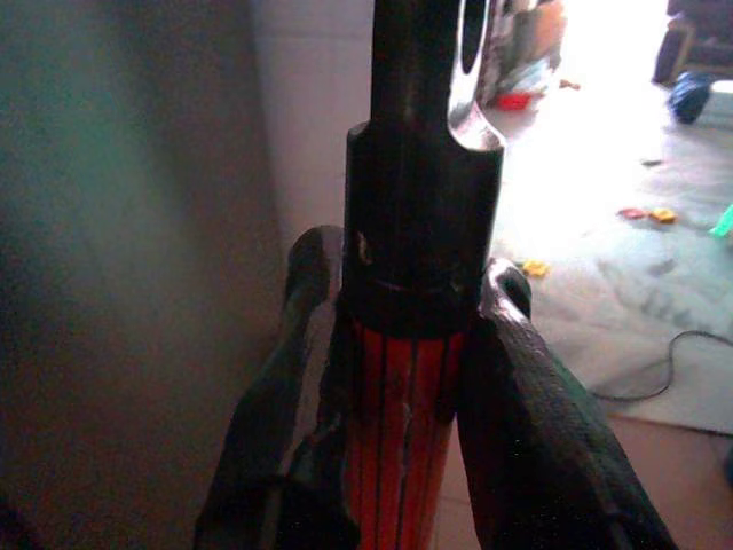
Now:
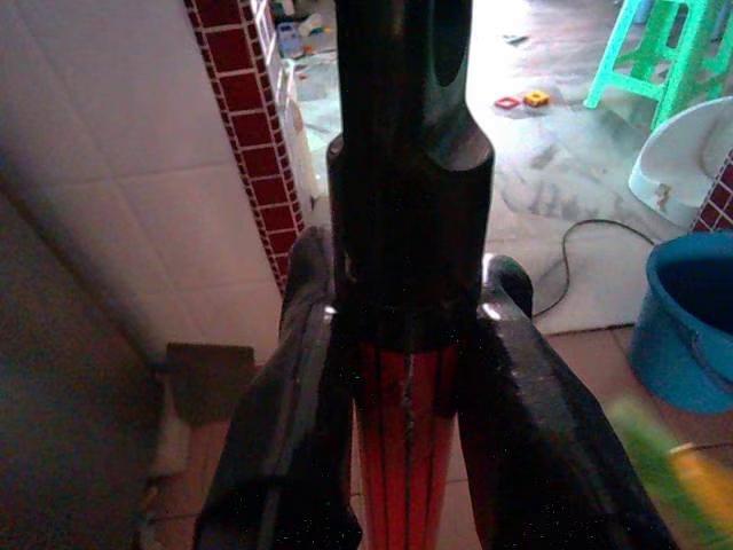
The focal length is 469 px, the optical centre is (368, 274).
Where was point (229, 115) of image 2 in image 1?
hidden
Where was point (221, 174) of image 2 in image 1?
hidden
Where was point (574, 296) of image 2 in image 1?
[674, 394]
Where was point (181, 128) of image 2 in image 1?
hidden
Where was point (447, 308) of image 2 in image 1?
on the gripper
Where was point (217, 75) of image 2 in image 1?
hidden
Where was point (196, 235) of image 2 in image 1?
hidden
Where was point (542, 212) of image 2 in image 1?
[653, 313]
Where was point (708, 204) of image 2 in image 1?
out of view
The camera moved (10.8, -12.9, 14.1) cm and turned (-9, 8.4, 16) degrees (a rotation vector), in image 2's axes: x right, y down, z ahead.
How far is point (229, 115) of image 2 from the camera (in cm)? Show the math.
Match in image 1: hidden, so can't triangulate
Depth ≈ 59.6 cm
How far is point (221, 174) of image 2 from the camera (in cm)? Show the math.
Match in image 1: hidden, so can't triangulate
Depth ≈ 66.6 cm
